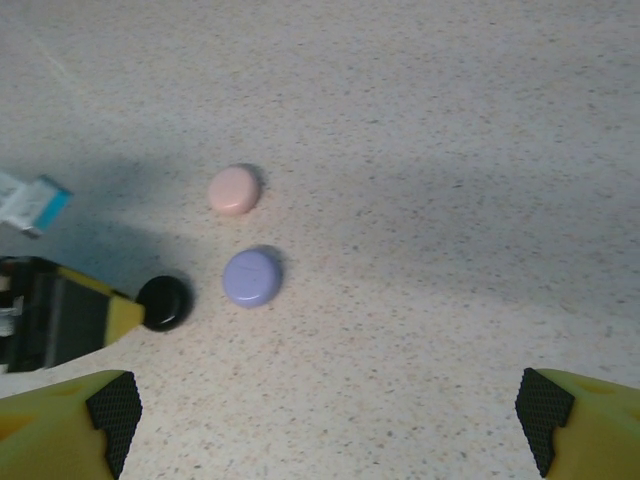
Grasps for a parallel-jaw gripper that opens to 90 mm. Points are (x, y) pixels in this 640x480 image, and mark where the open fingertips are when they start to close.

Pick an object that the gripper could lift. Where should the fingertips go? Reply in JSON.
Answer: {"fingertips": [[229, 315], [278, 248]]}

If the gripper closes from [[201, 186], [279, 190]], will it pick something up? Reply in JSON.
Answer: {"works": true}

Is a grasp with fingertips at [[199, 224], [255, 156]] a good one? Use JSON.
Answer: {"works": true}

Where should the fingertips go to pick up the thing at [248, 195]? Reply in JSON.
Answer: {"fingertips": [[209, 218], [265, 171]]}

